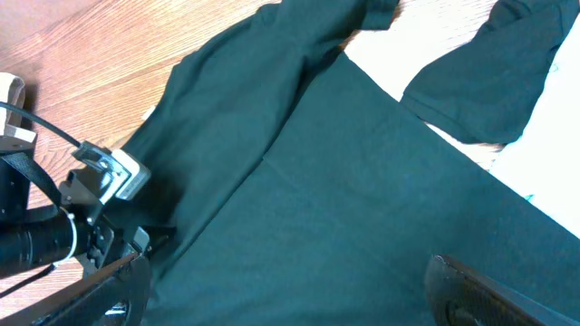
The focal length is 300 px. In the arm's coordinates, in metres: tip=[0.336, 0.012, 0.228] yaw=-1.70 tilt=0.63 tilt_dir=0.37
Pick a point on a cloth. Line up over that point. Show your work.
Cloth: pixel (313, 190)
Where the gripper would land: (362, 218)
Error right in the image ~ -0.054 m
Error up in the image ~ 0.031 m
Image right, in the arm's axes = (cos(yaw), sin(yaw)) = (cos(-1.70), sin(-1.70)) = (-0.129, -0.992)
Image up, in the arm's axes = (-sin(yaw), cos(yaw)) = (0.992, -0.129)
Move = error right * image right + error up * image up = -0.054 * (-0.129, -0.992) + 0.031 * (0.992, -0.129) = (0.038, 0.050) m
Goal = tip + move = (0.336, 0.012) + (0.038, 0.050) = (0.374, 0.062) m
Distance to move = sqrt(0.038**2 + 0.050**2) = 0.063 m
Already lined up (within 0.02 m)? 0.063 >= 0.02, so no
